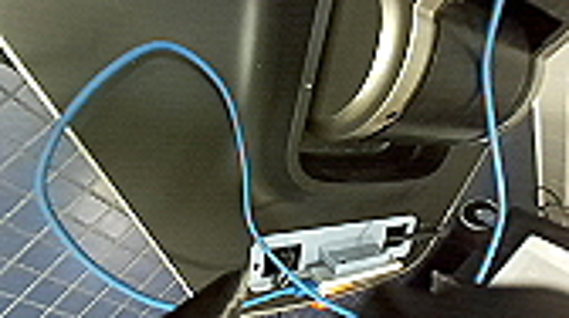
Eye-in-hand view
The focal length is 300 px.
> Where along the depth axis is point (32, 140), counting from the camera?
Depth: 41.9 cm.
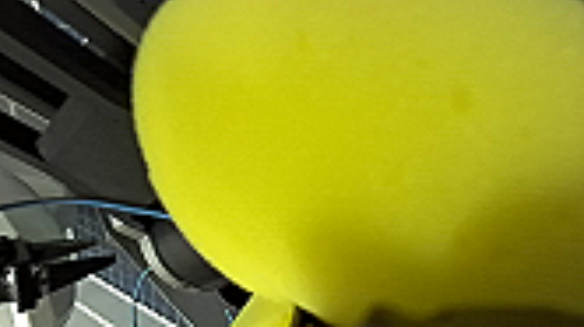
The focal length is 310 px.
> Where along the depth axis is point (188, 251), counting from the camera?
Depth: 26.0 cm.
